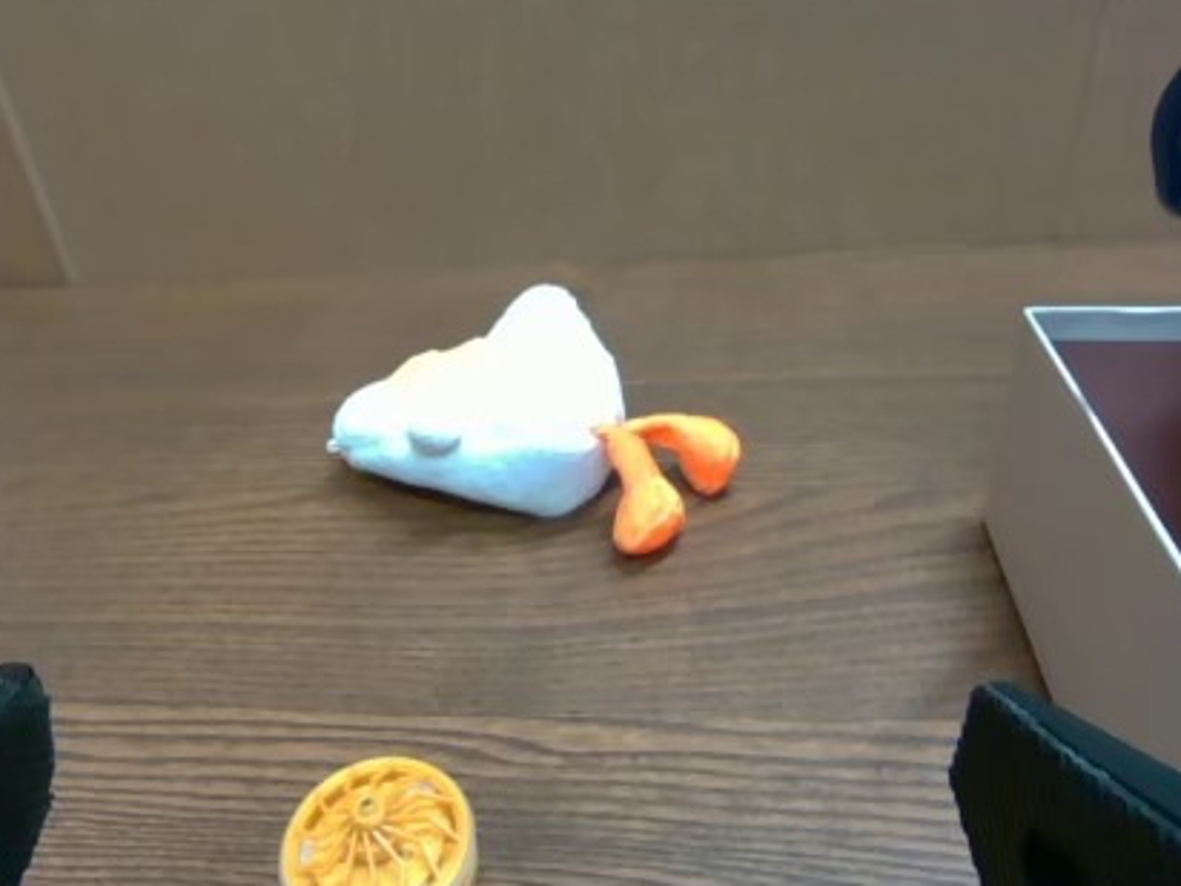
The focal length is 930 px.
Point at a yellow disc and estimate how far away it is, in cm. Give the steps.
Pixel: (382, 824)
Edges: (290, 827), (471, 827)
Span in pixels = 471 - 290 = 181 px
True span ≈ 4.9 cm
Distance = focal length * true span / span in pixels = 930 * 4.9 / 181 = 25.2 cm
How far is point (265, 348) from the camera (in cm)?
55.2
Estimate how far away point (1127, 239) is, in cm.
56.4
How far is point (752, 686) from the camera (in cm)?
30.1
